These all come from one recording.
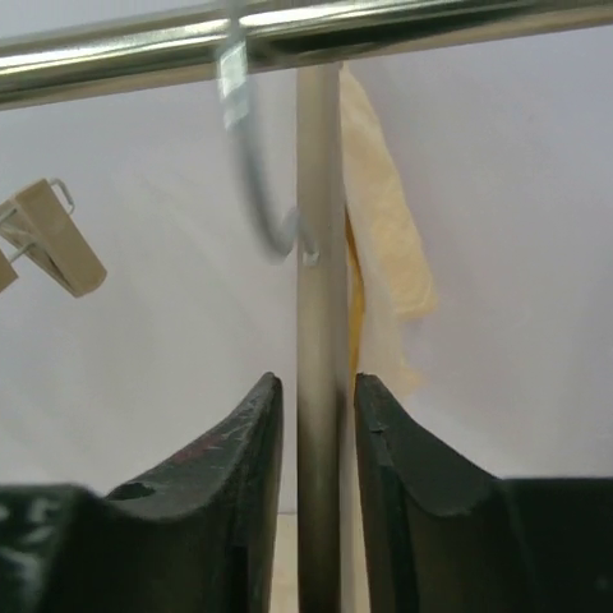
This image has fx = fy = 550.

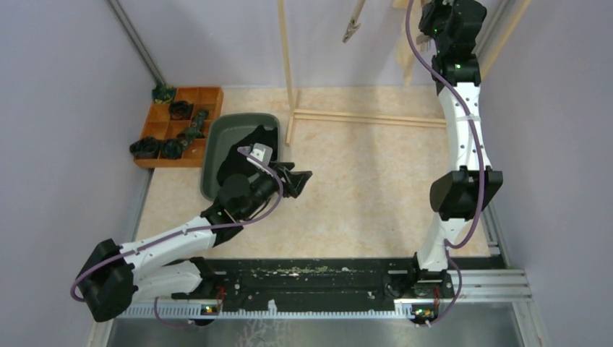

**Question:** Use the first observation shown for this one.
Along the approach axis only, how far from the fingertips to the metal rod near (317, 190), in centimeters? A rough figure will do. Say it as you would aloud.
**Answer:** Three centimetres.

